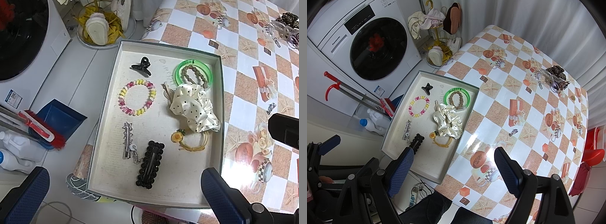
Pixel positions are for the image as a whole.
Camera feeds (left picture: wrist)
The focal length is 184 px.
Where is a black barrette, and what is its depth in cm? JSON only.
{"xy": [149, 164], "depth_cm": 29.7}
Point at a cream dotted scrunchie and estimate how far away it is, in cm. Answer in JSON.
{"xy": [194, 106], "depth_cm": 27.4}
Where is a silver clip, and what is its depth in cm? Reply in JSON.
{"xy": [127, 140], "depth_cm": 31.4}
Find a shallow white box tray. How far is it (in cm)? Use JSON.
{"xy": [110, 90], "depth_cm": 34.0}
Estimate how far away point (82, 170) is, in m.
0.319
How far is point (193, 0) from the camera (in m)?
0.439
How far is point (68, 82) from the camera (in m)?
1.035
